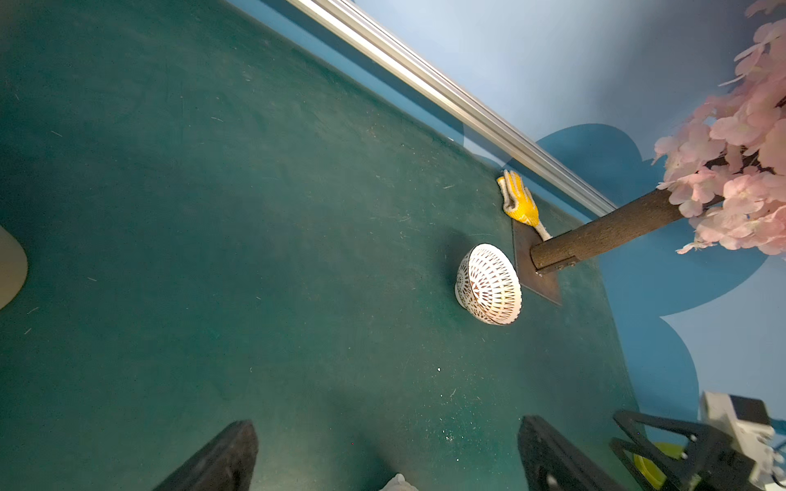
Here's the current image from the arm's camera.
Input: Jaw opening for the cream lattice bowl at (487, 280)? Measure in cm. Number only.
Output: 11.3
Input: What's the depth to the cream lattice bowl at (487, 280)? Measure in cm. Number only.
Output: 40.2
